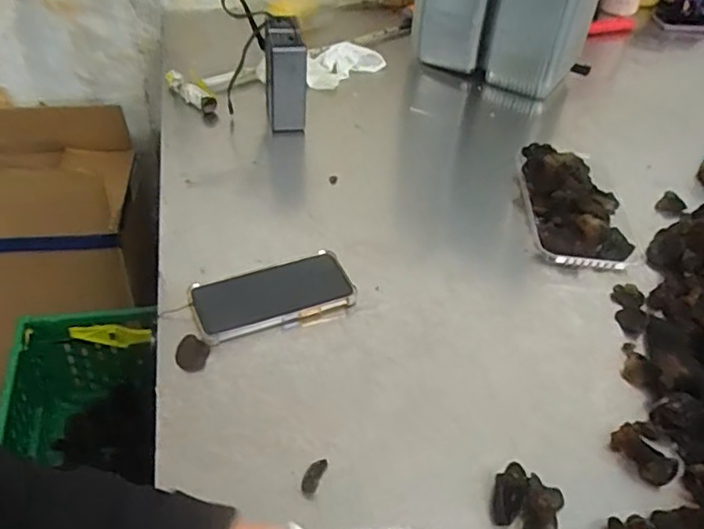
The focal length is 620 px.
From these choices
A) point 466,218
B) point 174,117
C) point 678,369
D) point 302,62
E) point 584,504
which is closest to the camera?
point 584,504

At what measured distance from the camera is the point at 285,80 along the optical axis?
0.875m

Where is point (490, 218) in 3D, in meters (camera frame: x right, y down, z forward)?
(0.258, -0.085, 1.160)

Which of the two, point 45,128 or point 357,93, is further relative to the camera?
point 45,128

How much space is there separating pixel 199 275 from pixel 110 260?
24.20 inches

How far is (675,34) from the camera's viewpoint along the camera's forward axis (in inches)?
53.41

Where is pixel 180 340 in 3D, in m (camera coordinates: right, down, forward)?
(-0.172, 0.076, 0.621)

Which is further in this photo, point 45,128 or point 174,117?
point 45,128

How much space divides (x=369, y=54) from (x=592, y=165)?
437 mm

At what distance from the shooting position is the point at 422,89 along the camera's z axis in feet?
3.777

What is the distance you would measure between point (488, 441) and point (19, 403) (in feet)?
2.403

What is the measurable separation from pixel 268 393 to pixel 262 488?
89 millimetres

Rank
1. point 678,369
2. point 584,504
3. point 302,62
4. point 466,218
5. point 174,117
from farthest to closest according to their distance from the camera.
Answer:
point 466,218 → point 174,117 → point 302,62 → point 678,369 → point 584,504

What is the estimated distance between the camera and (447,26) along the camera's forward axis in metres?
1.075

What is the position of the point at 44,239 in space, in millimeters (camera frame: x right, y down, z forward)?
(-578, -46, 1169)

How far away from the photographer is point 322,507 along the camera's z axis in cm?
50.8

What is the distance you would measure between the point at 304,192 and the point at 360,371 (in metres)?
0.303

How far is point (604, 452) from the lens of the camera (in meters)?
0.560

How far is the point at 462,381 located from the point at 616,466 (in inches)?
5.95

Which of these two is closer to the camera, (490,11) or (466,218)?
(490,11)

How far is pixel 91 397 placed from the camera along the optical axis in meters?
1.032

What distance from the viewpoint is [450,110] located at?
1143mm

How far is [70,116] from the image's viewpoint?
130.4cm
